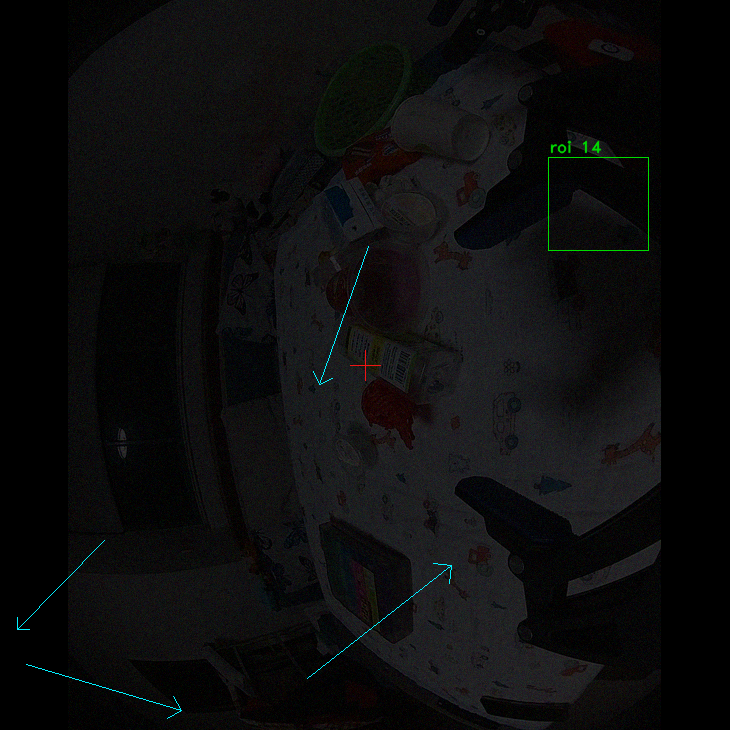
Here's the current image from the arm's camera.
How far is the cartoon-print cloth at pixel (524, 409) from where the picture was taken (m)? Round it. Roughly 0.20 m
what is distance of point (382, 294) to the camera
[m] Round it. Roughly 0.29 m
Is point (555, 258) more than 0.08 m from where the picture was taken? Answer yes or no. Yes
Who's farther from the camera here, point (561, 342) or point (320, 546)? Point (320, 546)
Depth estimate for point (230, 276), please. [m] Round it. Roughly 1.19 m
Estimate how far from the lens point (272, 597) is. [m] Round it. Roughly 1.11 m
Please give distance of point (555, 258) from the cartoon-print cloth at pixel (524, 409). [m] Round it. Roughly 0.12 m
